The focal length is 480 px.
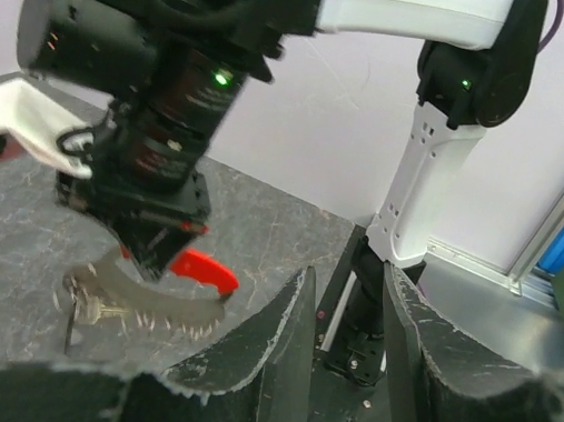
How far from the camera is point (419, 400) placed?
6.3 cm

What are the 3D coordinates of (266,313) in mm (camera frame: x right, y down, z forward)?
(-3, 22, 104)

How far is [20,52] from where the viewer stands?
26.6cm

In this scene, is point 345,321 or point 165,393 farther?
point 345,321

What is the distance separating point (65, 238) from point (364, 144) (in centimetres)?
49.6

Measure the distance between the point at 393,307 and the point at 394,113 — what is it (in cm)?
75.8

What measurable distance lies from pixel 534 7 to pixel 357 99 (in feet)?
1.575

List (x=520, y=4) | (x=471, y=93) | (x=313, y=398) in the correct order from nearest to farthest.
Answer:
(x=520, y=4)
(x=471, y=93)
(x=313, y=398)

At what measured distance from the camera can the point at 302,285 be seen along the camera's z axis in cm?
12.6

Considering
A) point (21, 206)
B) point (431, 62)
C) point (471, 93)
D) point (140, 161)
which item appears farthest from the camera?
point (21, 206)

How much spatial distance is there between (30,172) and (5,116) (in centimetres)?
49.5

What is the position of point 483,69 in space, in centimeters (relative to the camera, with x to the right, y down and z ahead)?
(17.3, -12.3, 39.5)

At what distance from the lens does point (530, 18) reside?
1.192 feet

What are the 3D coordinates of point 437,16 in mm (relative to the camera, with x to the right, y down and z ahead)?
(114, -143, 339)

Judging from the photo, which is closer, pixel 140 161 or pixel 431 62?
pixel 140 161

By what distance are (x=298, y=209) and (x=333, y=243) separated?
0.099 metres

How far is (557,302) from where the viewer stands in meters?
0.822

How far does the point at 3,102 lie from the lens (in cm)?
31.0

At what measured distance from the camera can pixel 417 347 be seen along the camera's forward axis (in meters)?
0.082

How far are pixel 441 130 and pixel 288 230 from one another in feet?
1.319

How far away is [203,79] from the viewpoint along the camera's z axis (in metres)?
0.288

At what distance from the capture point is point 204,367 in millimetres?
77
